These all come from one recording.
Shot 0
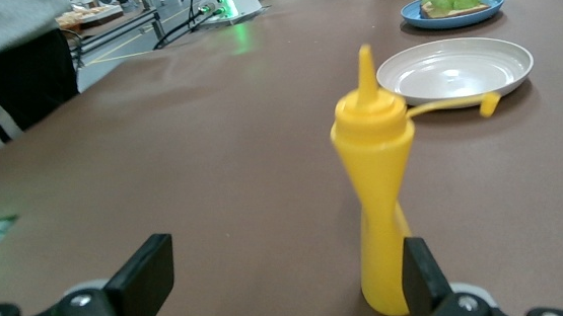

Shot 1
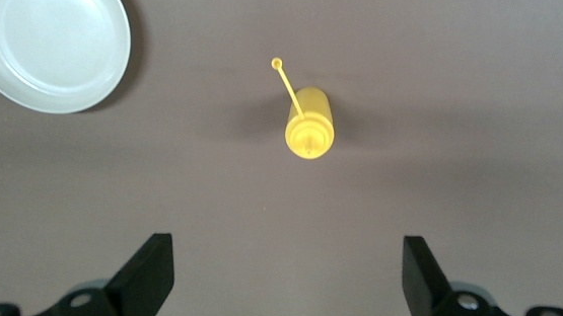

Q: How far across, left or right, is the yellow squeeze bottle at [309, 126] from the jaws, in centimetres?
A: Roughly 0.6 cm right.
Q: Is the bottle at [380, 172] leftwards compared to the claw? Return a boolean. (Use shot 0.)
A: false
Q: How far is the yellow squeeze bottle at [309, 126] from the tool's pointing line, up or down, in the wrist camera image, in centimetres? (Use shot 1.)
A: 1.3 cm up relative to the gripper axis.
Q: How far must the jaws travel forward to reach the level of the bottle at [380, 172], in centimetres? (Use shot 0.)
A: About 4.4 cm along the axis.
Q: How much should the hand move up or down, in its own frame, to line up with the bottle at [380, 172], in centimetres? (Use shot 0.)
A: Should be 1.8 cm up.
